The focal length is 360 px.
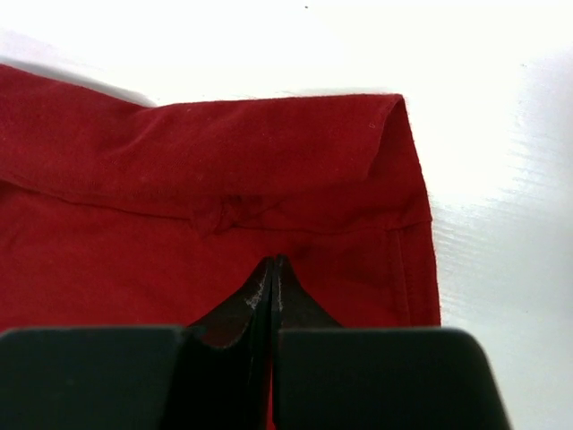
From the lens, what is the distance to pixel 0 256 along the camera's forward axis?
19.6cm

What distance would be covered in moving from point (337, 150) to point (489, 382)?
10.2 centimetres

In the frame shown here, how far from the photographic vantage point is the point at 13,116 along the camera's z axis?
132 mm

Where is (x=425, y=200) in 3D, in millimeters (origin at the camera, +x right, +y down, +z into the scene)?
(56, -7, 143)

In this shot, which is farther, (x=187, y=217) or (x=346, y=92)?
(x=187, y=217)

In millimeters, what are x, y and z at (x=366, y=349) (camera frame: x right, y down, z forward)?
(7, 12, 32)

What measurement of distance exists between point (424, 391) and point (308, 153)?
0.342 ft

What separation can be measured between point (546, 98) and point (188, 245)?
161mm

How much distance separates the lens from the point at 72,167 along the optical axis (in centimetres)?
12.9

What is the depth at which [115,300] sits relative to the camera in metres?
0.187

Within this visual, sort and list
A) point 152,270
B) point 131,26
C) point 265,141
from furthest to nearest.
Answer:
point 152,270 → point 131,26 → point 265,141

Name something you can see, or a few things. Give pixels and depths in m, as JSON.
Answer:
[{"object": "red cloth", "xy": [179, 152], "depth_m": 0.127}]

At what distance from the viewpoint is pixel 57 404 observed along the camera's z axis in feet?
0.097

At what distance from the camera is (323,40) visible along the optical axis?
0.462ft

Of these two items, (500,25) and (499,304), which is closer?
(500,25)

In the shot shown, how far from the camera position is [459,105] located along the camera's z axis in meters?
0.138

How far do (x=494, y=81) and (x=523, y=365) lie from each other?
0.125 m

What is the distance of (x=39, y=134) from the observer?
132 mm
